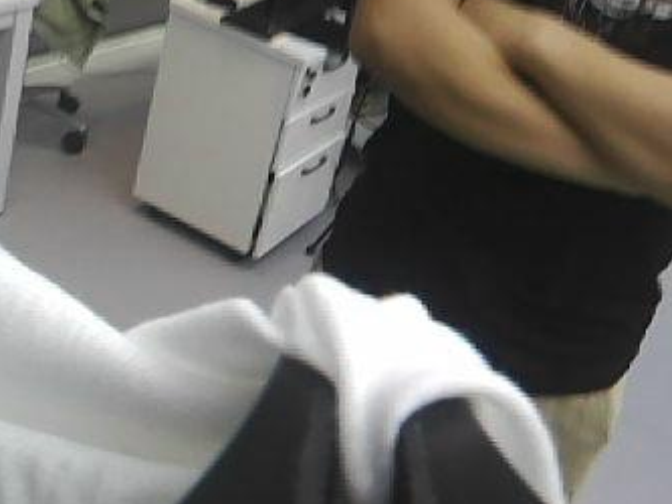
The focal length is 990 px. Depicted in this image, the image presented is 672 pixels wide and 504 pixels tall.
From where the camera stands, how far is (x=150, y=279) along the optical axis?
99.38 inches

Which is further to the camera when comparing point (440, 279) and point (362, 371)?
point (440, 279)

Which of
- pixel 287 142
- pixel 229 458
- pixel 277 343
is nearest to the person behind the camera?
pixel 229 458

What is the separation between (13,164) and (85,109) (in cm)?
45.5

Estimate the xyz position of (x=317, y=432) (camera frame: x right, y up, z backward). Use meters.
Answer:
(-0.002, -0.017, -0.096)

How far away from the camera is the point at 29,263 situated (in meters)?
2.461

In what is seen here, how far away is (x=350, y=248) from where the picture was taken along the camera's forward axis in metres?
1.111

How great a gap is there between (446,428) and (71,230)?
2.620 metres

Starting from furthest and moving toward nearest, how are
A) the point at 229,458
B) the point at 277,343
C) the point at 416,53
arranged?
the point at 416,53 > the point at 277,343 > the point at 229,458

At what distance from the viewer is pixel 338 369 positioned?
4.20 inches

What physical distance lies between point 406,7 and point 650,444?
178.6 cm

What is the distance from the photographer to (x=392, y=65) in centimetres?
82.5

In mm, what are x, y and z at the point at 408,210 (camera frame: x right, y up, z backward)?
(75, 43, -1029)

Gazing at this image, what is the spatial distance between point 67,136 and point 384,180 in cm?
206.7

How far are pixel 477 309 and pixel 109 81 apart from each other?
2.638m

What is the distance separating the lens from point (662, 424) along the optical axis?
2.427 meters

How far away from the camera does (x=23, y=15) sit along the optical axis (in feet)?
7.518

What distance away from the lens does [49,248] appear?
2.531m

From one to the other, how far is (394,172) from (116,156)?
2.098 m

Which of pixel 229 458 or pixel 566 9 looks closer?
pixel 229 458

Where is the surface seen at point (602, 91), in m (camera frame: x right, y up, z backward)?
(0.207, 0.125, -0.765)

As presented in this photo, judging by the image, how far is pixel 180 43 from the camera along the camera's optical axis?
8.150 feet

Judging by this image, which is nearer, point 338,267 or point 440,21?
point 440,21
